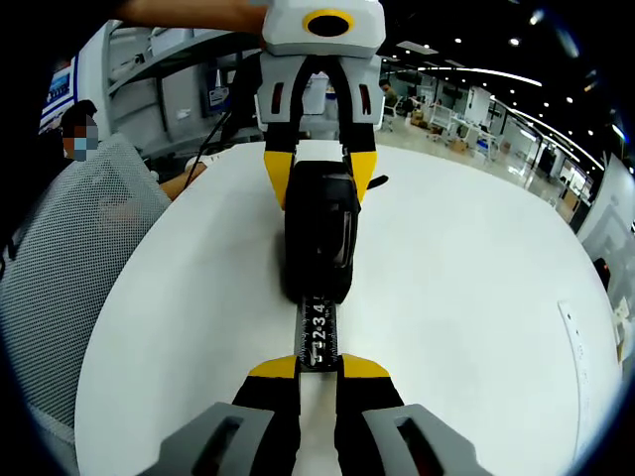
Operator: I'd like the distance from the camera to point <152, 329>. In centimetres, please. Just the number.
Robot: 13
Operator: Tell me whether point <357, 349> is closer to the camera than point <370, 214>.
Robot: yes
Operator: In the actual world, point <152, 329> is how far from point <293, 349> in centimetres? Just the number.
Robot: 12
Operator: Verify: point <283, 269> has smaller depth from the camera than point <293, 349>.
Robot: no
